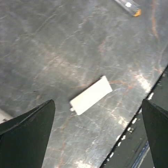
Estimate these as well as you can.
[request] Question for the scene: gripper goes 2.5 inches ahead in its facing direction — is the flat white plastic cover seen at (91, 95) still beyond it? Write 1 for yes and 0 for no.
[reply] 0
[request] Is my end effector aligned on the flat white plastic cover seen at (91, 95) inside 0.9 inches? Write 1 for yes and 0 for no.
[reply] 0
